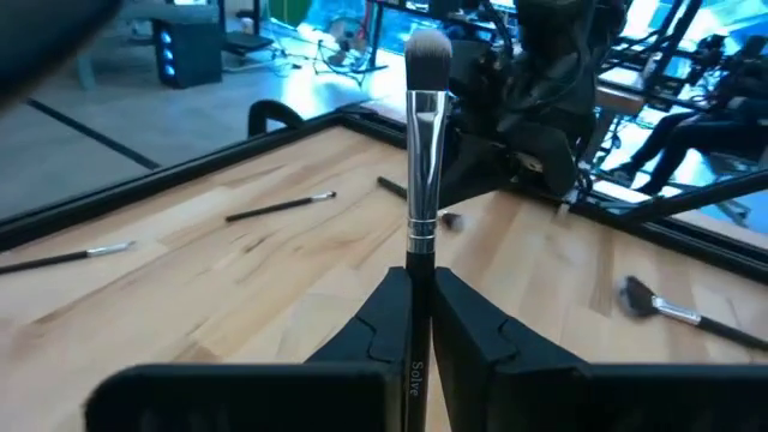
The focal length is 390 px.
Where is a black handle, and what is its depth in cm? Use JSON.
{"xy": [711, 325], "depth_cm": 41.0}
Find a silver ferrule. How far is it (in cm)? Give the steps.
Location: (427, 103)
Edge pixels: (428, 91), (428, 252)
Size in the image = 252 - 91 = 161 px
Actual size ≈ 3.9 cm
Distance = focal length * actual size / size in the image = 390 * 3.9 / 161 = 9.4 cm
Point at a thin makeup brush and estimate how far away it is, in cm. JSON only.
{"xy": [427, 46], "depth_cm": 8.6}
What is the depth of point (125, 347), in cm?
28.3
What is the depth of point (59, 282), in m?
0.32
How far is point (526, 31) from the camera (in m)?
0.32
